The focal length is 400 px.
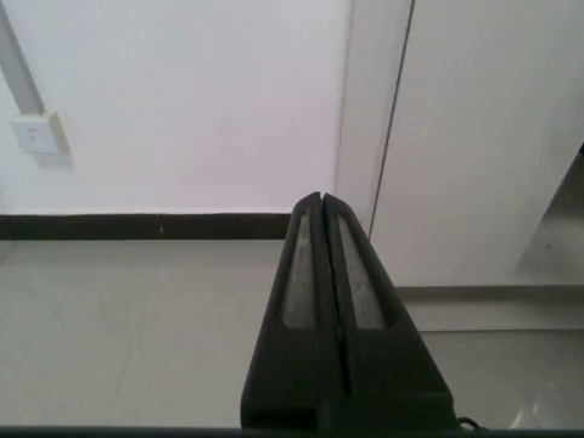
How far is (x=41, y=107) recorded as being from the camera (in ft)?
1.912

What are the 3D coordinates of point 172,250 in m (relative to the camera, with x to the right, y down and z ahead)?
(-0.218, 0.056, 0.716)

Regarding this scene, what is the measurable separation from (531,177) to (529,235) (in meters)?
0.092

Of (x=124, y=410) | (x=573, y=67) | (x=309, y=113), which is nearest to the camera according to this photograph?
(x=573, y=67)

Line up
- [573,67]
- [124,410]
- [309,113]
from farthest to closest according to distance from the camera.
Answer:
[309,113] > [124,410] > [573,67]

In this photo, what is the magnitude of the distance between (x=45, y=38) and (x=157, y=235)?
34.6 centimetres

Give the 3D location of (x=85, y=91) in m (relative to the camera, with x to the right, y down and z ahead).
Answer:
(-0.302, -0.186, 0.575)

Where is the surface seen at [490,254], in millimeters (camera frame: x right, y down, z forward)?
(257, 46, 510)

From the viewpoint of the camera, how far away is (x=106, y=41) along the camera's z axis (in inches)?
21.23

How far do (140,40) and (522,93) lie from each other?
0.474 meters

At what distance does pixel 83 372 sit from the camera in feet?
1.785

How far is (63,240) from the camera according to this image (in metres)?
0.718

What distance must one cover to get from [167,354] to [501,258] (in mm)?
480

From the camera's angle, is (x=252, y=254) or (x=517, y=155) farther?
(x=252, y=254)

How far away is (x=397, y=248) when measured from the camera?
49.4 cm

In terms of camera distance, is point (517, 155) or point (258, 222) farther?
point (258, 222)

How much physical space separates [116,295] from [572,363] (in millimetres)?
714

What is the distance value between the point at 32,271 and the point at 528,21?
77.3 centimetres

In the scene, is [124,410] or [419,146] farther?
[124,410]

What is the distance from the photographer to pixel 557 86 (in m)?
0.374

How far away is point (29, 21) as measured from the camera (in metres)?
0.519

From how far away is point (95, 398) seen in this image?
51.8 cm

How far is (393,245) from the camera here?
489mm
